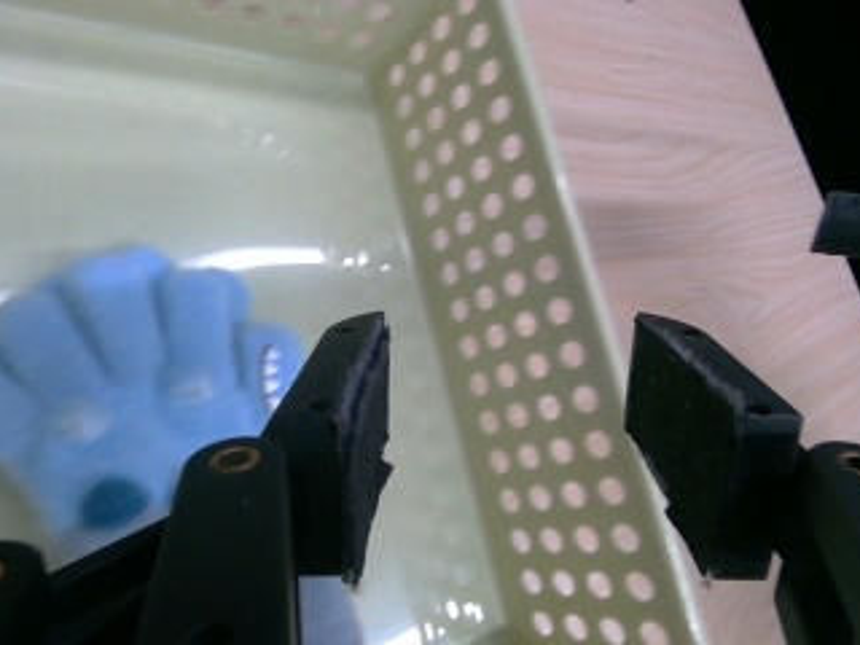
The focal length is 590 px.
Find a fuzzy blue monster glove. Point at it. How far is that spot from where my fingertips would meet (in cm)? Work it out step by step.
Where the fingertips would meet: pixel (509, 361), depth ≈ 11.4 cm
Fuzzy blue monster glove: pixel (114, 369), depth ≈ 15.6 cm
Ahead = object depth - fingertip depth = 15.6 - 11.4 = 4.2 cm
Right of the fingertips ≈ -10.2 cm
Down from the fingertips ≈ 0.5 cm
Total distance = sqrt(ahead^2 + right^2 + down^2) = sqrt(4.2^2 + (-10.2)^2 + 0.5^2) = 11.0 cm
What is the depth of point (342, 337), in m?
0.093
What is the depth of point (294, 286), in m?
0.216
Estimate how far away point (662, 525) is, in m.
0.175
